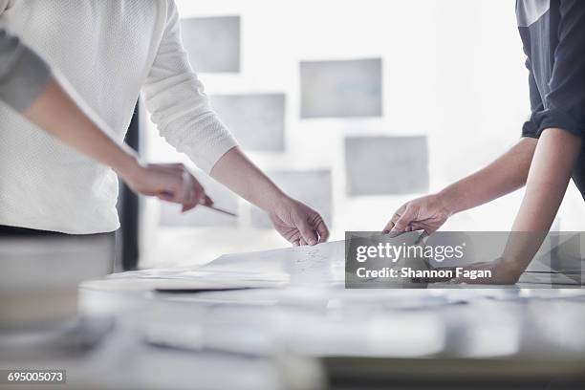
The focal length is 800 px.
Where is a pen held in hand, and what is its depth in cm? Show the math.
Position in the image: (205, 204)
Edge pixels: (162, 191), (237, 214)
Apparent size = sqrt((237 - 162)**2 + (214 - 191)**2) = 78 px
Real size ~ 12.8 cm
Depth = focal length * real size / apparent size = 800 * 12.8 / 78 = 131.3 cm
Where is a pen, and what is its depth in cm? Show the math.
Position in the image: (220, 209)
Edge pixels: (201, 204), (237, 215)
Apparent size = sqrt((237 - 201)**2 + (215 - 204)**2) = 38 px
Real size ~ 6.6 cm
Depth = focal length * real size / apparent size = 800 * 6.6 / 38 = 138.9 cm
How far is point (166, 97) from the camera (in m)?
1.804
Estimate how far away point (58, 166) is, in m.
1.483
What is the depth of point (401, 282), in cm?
145.0
